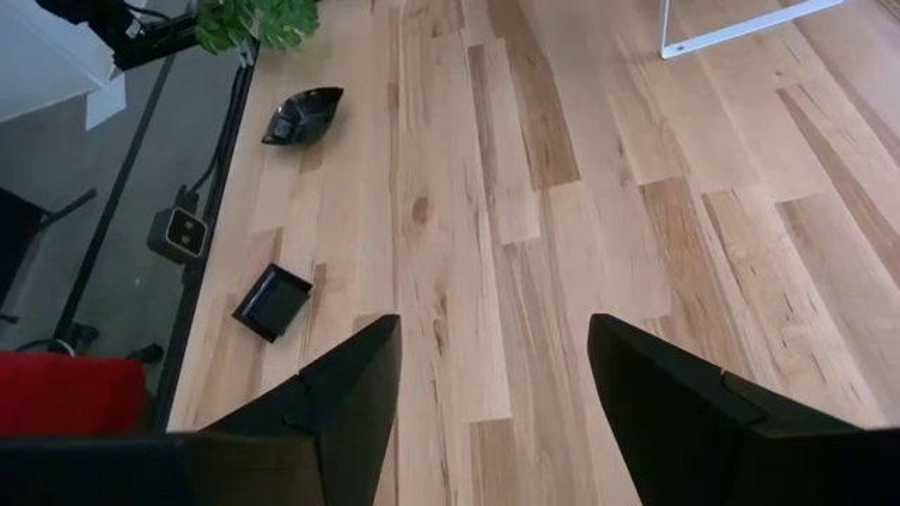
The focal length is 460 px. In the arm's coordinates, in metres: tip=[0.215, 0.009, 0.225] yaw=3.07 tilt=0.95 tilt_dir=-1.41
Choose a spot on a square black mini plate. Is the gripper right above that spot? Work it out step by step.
Square black mini plate: pixel (270, 307)
Spot straight below the gripper: (587, 459)
Gap right in the image ≈ -0.268 m
Gap up in the image ≈ 0.138 m
Image right, in the arm's axes = (cos(yaw), sin(yaw)) = (cos(3.07), sin(3.07)) = (-0.997, 0.072)
Image up, in the arm's axes = (-sin(yaw), cos(yaw)) = (-0.072, -0.997)
Move = gap right × image right + gap up × image up = -0.268 × (-0.997, 0.072) + 0.138 × (-0.072, -0.997) = (0.257, -0.157) m
Goal = tip + move = (0.215, 0.009) + (0.257, -0.157) = (0.472, -0.148) m
Distance to move = √(0.257² + (-0.157)²) = 0.301 m
Lined up (within 0.02 m)? 0.301 ≥ 0.02, so no
